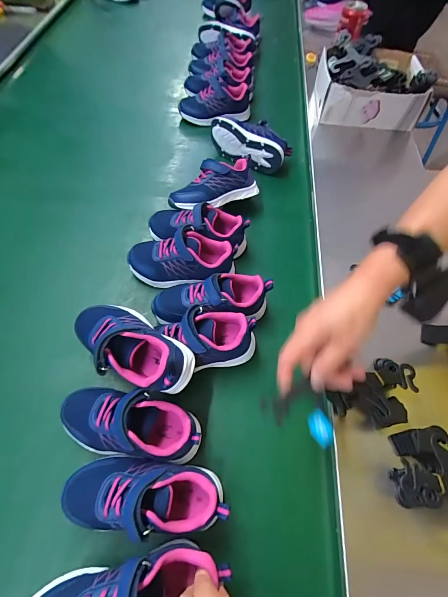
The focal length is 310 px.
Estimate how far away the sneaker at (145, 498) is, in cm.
33.0
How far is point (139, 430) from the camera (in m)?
0.332
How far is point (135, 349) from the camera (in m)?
0.344
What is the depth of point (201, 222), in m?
0.492
